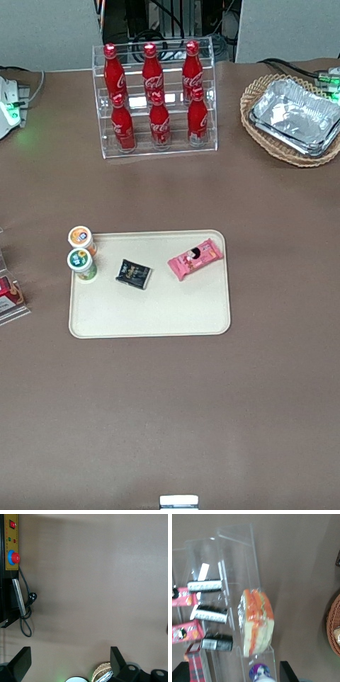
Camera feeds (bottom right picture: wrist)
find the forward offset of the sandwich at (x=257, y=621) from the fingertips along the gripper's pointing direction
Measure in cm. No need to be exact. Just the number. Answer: 10
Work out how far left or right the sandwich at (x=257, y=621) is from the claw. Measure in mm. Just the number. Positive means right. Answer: 29
